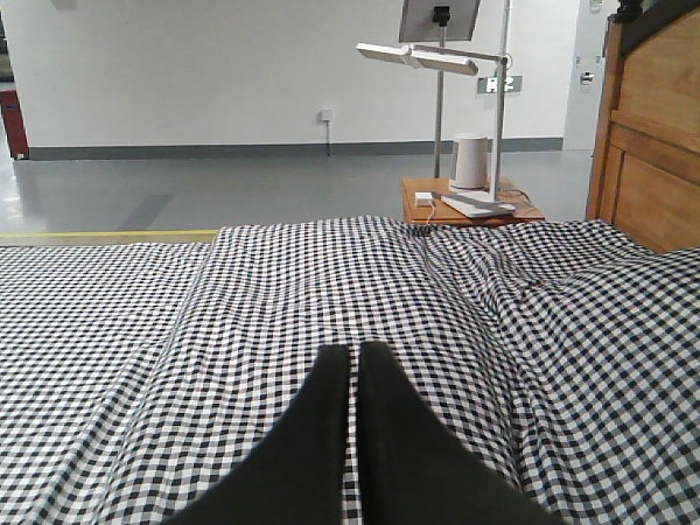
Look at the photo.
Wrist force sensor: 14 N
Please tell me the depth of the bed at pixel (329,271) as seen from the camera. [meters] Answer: The depth is 1.154 metres.
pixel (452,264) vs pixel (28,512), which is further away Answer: Pixel (452,264) is the more distant one.
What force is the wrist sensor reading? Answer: 14 N
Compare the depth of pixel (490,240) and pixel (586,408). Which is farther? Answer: Pixel (490,240) is more distant.
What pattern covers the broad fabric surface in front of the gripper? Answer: A black and white check
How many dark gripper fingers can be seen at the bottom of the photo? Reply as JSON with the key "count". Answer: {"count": 2}
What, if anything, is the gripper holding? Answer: The gripper isn't holding anything.
